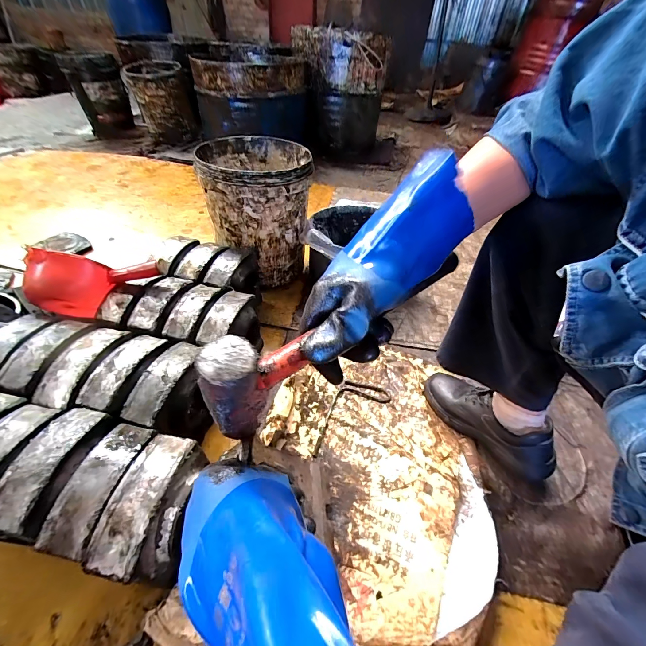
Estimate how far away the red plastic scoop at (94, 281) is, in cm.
63.2
